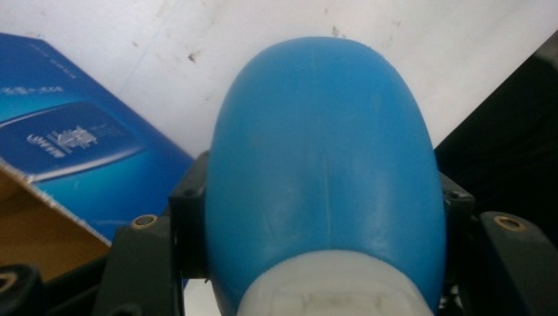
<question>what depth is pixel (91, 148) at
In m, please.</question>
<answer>0.21 meters</answer>
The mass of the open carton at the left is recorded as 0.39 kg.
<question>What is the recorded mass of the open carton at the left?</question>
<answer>0.39 kg</answer>
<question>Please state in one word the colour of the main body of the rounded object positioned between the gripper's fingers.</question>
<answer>Blue</answer>
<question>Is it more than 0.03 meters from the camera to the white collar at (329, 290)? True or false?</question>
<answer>True</answer>
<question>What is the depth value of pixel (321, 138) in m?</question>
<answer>0.07 meters</answer>
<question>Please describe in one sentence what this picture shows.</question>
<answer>A smooth, rounded blue object with a white part at its near end sits between black gripper fingers above a white, slightly marked surface, with an open printed carton at the left.</answer>
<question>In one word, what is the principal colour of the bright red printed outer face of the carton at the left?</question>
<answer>Blue</answer>
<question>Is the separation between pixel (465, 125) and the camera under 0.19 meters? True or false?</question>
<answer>False</answer>
